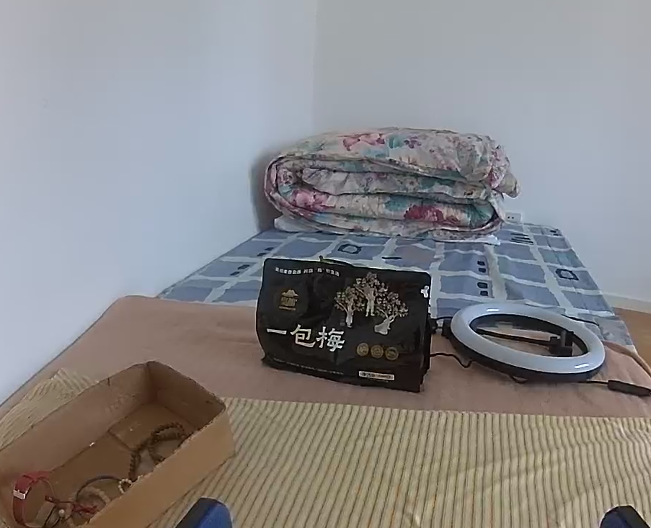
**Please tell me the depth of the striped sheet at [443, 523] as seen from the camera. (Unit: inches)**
13.2 inches

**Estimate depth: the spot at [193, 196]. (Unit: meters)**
1.096 meters

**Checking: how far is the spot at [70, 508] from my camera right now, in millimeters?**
353 millimeters

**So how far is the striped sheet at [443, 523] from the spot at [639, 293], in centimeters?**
172.0 centimeters

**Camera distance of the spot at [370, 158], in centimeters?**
125.3 centimeters

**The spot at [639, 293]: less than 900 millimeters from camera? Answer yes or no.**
no

